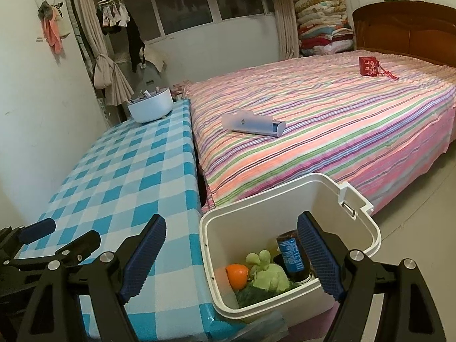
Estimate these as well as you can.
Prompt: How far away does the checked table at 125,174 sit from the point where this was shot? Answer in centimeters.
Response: about 51.2 cm

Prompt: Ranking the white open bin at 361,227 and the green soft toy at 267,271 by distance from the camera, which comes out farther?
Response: the green soft toy

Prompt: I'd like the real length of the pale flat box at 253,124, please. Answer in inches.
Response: about 6.4 in

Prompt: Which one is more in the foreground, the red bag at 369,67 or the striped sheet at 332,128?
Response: the striped sheet

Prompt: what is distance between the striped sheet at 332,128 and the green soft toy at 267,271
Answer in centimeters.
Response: about 35.0 cm

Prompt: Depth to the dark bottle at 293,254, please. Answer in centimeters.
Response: about 29.9 cm

